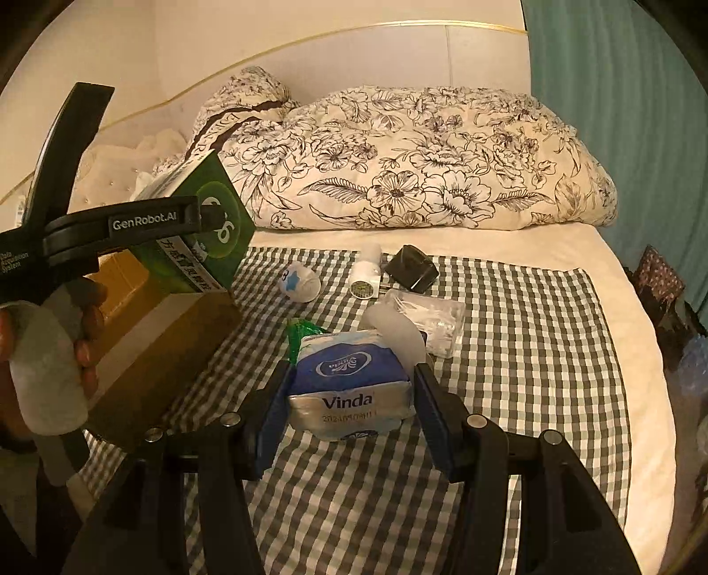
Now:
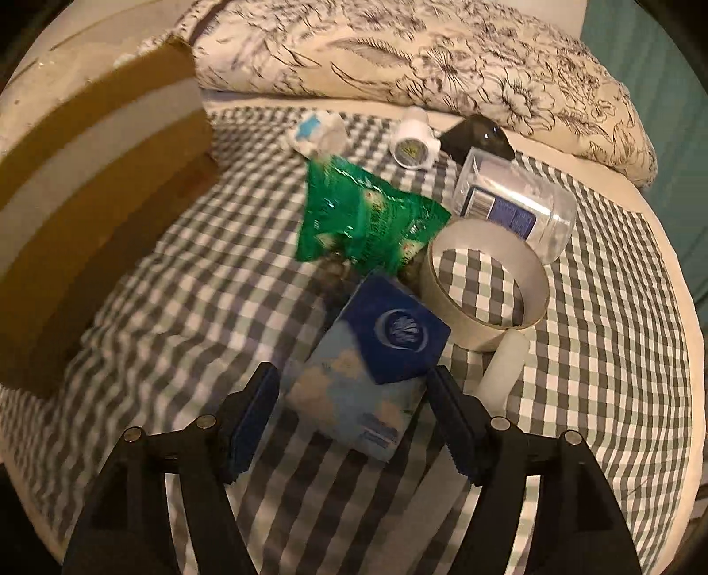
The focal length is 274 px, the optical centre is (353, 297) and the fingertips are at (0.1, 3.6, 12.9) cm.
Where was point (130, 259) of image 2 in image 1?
[192, 372]
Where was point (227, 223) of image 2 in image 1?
[250, 351]
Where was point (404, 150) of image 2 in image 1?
[356, 288]
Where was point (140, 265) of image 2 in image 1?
[199, 376]
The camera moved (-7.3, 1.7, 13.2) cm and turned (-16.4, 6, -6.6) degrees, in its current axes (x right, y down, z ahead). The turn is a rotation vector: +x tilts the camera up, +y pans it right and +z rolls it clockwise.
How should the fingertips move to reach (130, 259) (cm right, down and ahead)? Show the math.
Match in image 1: (192, 372)
Lens distortion: too large to triangulate
Estimated depth ≈ 16.0 cm
Right of the camera ≈ -17.5 cm
Down from the camera ≈ -3.0 cm
From the fingertips = (right, down, depth) − fingertips = (-17.5, -3.0, 16.0) − (0.1, 3.6, 12.9) = (-17.6, -6.6, 3.1) cm
Between the fingers? no
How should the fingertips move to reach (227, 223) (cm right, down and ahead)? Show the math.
Match in image 1: (250, 351)
Lens distortion: too large to triangulate
Estimated depth ≈ 19.5 cm
Right of the camera ≈ -10.0 cm
Down from the camera ≈ -5.8 cm
From the fingertips = (right, down, depth) − fingertips = (-10.0, -5.8, 19.5) − (0.1, 3.6, 12.9) = (-10.1, -9.4, 6.6) cm
Between the fingers? no
